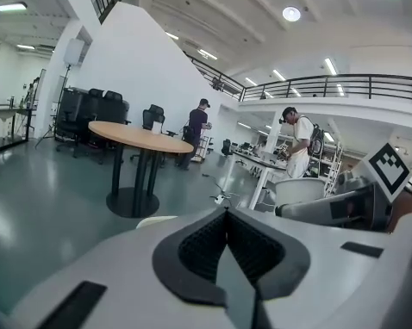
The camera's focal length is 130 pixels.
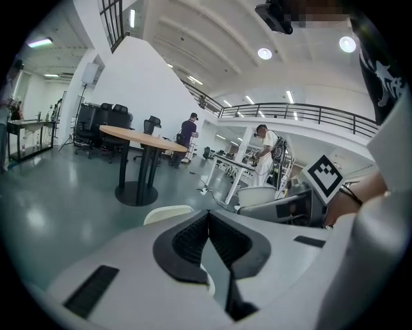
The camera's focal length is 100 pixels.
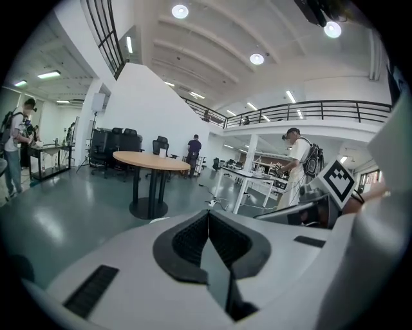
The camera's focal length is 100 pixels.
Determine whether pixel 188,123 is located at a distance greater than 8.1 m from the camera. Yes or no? no
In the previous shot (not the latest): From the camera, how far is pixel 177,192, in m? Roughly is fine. 1.5
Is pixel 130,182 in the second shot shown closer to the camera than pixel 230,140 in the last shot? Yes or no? yes
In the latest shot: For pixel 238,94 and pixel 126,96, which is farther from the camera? pixel 238,94
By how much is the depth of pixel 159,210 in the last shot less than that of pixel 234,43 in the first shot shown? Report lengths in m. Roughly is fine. 3.5
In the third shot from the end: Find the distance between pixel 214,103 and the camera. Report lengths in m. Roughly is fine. 3.6
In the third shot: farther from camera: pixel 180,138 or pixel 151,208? pixel 180,138
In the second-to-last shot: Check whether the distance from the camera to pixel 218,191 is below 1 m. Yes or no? no
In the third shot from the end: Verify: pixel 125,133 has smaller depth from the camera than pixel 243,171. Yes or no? yes
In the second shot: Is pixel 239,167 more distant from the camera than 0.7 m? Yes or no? yes
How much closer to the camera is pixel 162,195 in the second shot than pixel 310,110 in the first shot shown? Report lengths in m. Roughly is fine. 1.3
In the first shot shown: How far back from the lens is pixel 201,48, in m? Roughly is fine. 5.7
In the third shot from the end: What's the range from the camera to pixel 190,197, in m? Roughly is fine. 1.8
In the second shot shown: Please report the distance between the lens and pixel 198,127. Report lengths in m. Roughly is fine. 3.6
